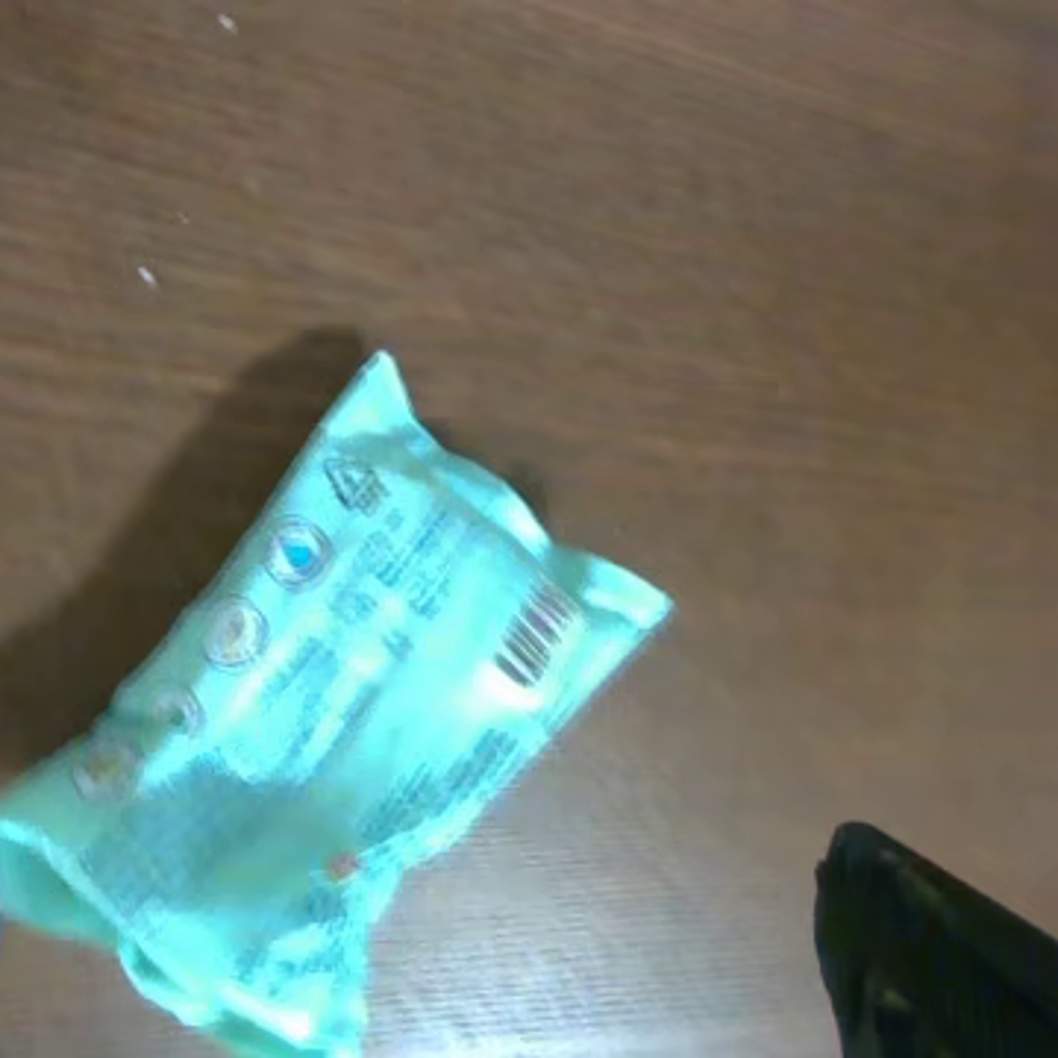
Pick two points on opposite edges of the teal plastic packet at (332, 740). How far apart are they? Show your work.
Physical size ≈ 11.4 cm
Opposite edges: (131, 972), (530, 513)
Size in pixels = √((530 − 131)² + (972 − 513)²) = 608 px
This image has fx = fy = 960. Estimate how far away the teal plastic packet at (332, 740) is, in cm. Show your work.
Distance = focal length × physical size ÷ size in pixels = 960 × 11.4 ÷ 608 = 18.0 cm
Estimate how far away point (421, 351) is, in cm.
21.5
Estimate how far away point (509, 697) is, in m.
0.183
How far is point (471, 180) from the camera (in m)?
0.218
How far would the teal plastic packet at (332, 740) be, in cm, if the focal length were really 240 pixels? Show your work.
Distance = focal length × physical size ÷ size in pixels = 240 × 11.4 ÷ 608 = 4.5 cm
